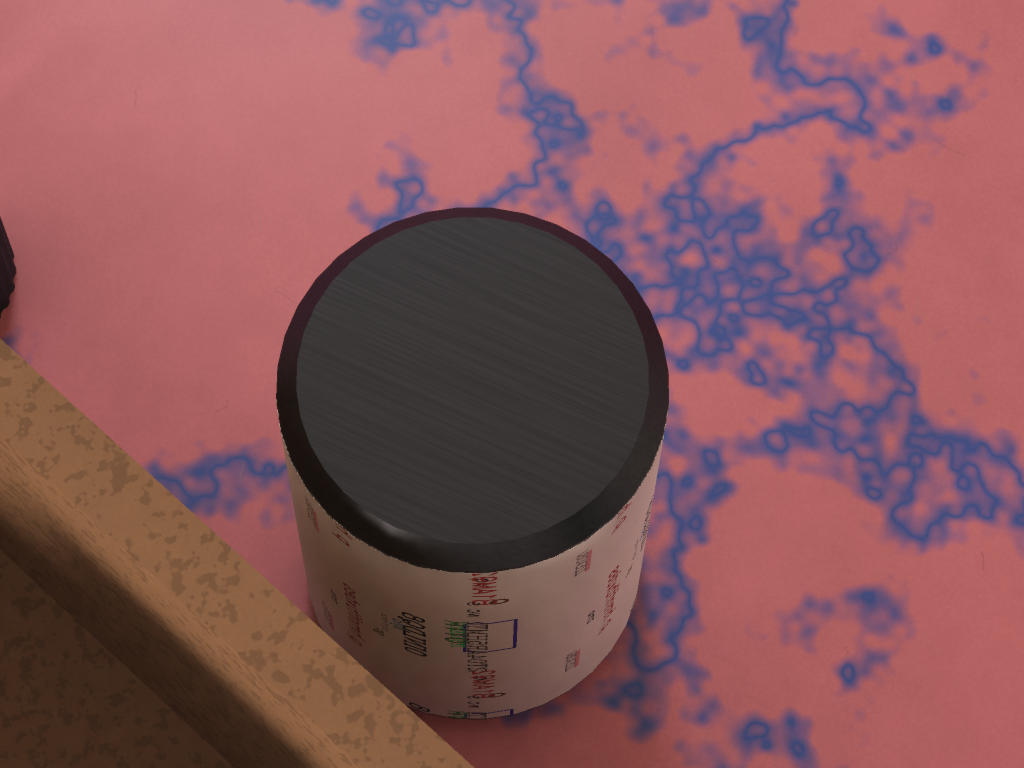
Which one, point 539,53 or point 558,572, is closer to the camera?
point 558,572

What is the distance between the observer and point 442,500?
0.522 m

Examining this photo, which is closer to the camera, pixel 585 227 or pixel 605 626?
pixel 605 626

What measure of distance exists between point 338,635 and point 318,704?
0.107 meters

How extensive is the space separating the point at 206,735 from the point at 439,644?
69 mm

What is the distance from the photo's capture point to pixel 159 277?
0.659 m

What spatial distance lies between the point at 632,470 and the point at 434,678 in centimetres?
8.6

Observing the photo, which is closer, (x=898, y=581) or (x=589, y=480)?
(x=589, y=480)

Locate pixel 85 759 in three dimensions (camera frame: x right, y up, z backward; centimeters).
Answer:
(-9.2, -8.1, -61.3)

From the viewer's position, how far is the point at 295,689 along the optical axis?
1.635ft

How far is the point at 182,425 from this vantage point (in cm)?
64.5

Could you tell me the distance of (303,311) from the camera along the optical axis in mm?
538

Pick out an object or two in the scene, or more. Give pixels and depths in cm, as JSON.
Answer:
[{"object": "can", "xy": [473, 455], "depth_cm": 52.6}]

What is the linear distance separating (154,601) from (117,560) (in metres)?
0.011

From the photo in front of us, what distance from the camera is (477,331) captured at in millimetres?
535

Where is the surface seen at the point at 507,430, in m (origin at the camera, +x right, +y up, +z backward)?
(-0.001, -0.009, -0.528)

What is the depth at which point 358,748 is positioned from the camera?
1.622 ft

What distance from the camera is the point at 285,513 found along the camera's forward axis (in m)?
0.637
